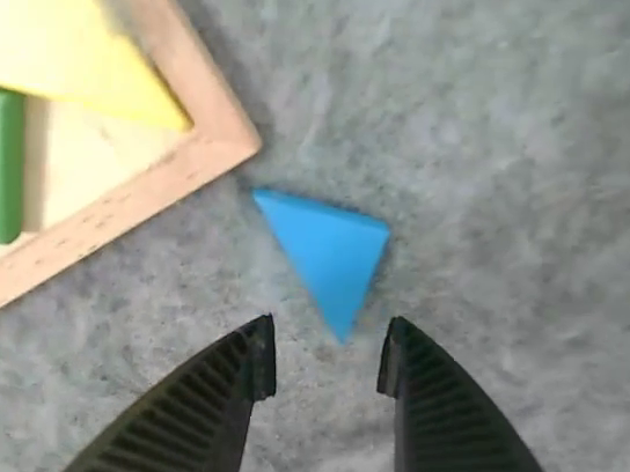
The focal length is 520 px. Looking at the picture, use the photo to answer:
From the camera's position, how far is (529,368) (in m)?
0.161

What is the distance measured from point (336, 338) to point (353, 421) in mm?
31

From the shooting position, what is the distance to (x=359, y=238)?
0.134 m

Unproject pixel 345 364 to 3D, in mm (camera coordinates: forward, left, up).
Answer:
(156, -9, -38)

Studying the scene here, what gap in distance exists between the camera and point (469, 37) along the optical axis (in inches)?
4.87

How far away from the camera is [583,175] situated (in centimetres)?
13.9

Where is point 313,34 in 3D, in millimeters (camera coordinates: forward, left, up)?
(121, 0, 46)

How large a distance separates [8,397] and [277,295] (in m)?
0.085

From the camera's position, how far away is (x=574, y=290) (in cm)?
15.2

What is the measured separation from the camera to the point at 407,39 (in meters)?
0.123

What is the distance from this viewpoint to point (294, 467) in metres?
0.170

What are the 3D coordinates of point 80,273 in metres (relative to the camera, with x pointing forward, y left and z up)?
(0.139, 0.062, -0.010)

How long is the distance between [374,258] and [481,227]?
3.1 centimetres

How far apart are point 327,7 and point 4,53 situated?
0.072 m

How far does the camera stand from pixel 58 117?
0.407 ft

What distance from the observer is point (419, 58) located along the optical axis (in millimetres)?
125
